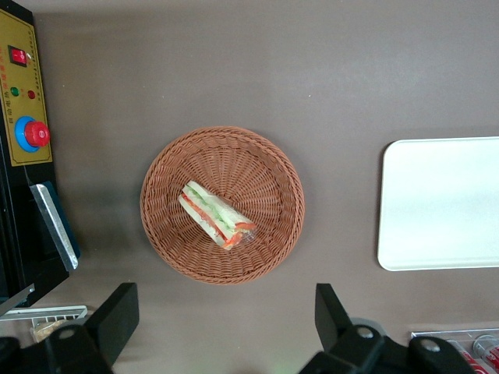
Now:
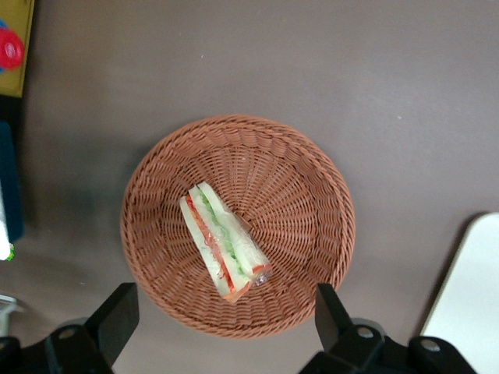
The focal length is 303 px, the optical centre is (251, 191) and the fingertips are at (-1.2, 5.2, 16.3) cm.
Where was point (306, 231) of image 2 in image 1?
[271, 194]
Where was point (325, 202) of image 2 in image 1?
[276, 169]
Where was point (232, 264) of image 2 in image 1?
[221, 225]
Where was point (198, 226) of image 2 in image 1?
[194, 210]
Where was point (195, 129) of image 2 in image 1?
[173, 147]
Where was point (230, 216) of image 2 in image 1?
[214, 197]
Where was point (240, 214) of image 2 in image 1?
[222, 195]
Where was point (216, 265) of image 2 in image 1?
[212, 229]
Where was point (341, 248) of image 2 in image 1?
[294, 196]
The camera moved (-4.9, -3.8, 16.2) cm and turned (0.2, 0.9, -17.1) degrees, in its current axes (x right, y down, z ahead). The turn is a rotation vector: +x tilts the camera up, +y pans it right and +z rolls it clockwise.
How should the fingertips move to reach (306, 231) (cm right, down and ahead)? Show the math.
Same point in image 1: (271, 194)
Lens distortion: small
Without the rotation = (271, 194) rotated by (-0.2, -0.9, 17.1) degrees = (264, 200)
Disparity in x = 264 − 306 = -42 px
Pixels from centre = 264 − 251 = 13 px
Depth = (focal length × move right − pixels from centre × move ahead) ÷ disparity = (303 × (-4.9) − 13 × 16.2) ÷ (-42) = (-1484.7 − 210.6) ÷ (-42) = -1695.3 ÷ (-42) = 40.4 cm
Right of the camera = (x − centre x) × depth ÷ focal length = (306 − 251) × 40.4 ÷ 303 = 7.3 cm
Down from the camera = (y − centre y) × depth ÷ focal length = (231 − 191) × 40.4 ÷ 303 = 5.3 cm
Offset = (right, down, depth) − fingertips = (7.3, 5.3, 40.4) − (-1.2, 5.2, 16.3) = (8.5, 0.1, 24.1) cm
Between the fingers? no
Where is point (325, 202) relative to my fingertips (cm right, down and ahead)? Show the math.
Same point in image 1: (276, 169)
Lens distortion: small
Without the rotation = (276, 169) rotated by (-0.2, -0.9, 17.1) degrees = (276, 178)
Disparity in x = 276 − 325 = -49 px
Pixels from centre = 276 − 251 = 25 px
Depth = (focal length × move right − pixels from centre × move ahead) ÷ disparity = (303 × (-4.9) − 25 × 16.2) ÷ (-49) = (-1484.7 − 405) ÷ (-49) = -1889.7 ÷ (-49) = 38.6 cm
Right of the camera = (x − centre x) × depth ÷ focal length = (325 − 251) × 38.6 ÷ 303 = 9.4 cm
Down from the camera = (y − centre y) × depth ÷ focal length = (202 − 191) × 38.6 ÷ 303 = 1.4 cm
Offset = (right, down, depth) − fingertips = (9.4, 1.4, 38.6) − (-1.2, 5.2, 16.3) = (10.6, -3.8, 22.3) cm
Between the fingers? no
